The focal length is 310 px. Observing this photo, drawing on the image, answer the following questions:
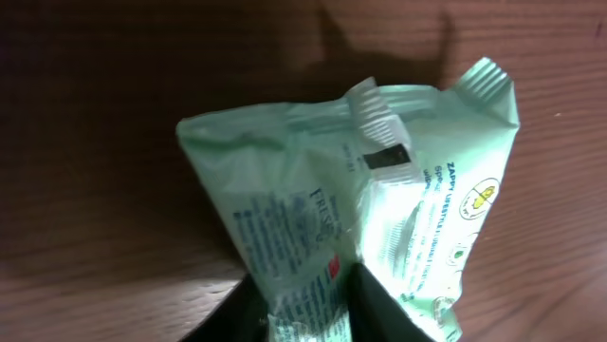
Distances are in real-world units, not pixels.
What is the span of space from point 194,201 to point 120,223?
1.9cm

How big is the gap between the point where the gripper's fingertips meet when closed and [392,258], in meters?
0.029

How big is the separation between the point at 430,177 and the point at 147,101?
74mm

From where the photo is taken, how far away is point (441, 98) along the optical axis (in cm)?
8.9

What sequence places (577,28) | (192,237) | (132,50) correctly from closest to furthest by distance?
(132,50), (192,237), (577,28)

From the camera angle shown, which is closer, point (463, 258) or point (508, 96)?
point (508, 96)

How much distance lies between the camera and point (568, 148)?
0.444ft

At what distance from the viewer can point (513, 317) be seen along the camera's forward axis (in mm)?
183

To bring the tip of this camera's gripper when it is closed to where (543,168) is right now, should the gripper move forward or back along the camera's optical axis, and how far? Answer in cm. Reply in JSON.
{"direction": "forward", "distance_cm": 3.9}

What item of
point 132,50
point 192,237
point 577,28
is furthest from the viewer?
point 577,28

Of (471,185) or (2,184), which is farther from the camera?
(471,185)

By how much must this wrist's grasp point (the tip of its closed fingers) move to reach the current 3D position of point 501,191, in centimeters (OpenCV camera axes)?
(8.4, -2.5, 3.4)

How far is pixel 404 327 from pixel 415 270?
0.049 metres

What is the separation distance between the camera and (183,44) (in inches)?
2.64

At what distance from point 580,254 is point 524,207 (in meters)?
0.083

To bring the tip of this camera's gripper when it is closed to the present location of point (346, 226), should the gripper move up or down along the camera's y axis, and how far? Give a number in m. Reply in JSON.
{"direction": "up", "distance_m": 0.019}

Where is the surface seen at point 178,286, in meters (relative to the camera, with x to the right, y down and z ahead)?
(-0.038, 0.034, 0.091)

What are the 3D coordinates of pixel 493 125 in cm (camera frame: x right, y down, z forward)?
(5.3, -1.3, 8.7)

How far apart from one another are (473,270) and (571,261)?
87 millimetres

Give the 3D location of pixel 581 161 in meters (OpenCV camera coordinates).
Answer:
(0.129, -0.005, 0.143)

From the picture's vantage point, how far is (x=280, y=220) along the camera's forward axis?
77 millimetres

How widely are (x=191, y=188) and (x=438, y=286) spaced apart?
93 mm

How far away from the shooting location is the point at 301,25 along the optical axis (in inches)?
2.92

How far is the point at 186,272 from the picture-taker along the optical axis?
0.296 ft

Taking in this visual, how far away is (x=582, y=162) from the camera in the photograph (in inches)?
5.66

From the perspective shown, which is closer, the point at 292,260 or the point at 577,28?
the point at 292,260

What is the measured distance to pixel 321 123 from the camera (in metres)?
0.081
